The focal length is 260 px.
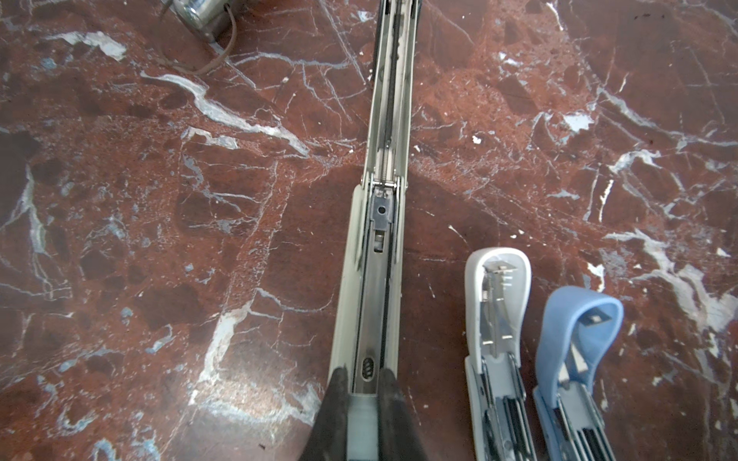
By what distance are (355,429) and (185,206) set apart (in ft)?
0.49

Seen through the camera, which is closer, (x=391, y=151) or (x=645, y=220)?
(x=391, y=151)

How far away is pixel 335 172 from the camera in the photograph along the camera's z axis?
16.8 centimetres

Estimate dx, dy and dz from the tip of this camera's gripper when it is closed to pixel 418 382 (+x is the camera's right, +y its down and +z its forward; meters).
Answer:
(0.033, 0.027, 0.048)

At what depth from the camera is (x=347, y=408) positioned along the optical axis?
76 mm

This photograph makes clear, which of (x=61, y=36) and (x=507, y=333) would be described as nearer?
(x=507, y=333)

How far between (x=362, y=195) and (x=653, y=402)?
0.647 feet

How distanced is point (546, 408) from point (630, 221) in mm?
128

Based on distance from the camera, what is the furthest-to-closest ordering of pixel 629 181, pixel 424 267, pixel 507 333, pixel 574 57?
pixel 574 57 → pixel 629 181 → pixel 424 267 → pixel 507 333

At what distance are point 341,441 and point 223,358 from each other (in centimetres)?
10.5

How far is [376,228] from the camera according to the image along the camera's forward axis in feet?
0.43

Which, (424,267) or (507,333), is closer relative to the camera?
(507,333)

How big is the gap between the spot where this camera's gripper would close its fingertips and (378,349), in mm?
27

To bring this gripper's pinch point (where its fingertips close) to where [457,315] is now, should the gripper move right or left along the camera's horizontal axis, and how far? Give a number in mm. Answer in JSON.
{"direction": "right", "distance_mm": 58}

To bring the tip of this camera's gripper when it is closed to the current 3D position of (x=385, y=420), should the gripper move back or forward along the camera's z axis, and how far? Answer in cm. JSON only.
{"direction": "back", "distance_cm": 2.6}

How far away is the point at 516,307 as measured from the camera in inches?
5.01

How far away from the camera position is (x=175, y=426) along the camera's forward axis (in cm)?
13.2

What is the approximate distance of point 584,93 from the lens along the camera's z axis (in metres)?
0.19

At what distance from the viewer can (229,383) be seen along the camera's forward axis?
13.7 centimetres

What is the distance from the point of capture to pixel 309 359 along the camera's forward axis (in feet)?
0.47

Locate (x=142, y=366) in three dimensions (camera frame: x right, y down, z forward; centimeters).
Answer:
(-11.5, 6.6, 13.7)

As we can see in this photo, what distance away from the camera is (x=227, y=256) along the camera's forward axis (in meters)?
0.15

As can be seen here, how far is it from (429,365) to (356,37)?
21.4cm

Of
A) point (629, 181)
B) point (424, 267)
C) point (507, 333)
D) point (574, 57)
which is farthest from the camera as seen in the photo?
point (574, 57)

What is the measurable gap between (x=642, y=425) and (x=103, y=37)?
0.41 m

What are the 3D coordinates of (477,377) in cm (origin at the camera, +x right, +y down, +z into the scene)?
(6.1, 7.0, 13.5)

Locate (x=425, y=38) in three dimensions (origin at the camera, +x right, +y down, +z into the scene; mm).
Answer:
(50, -138, 196)
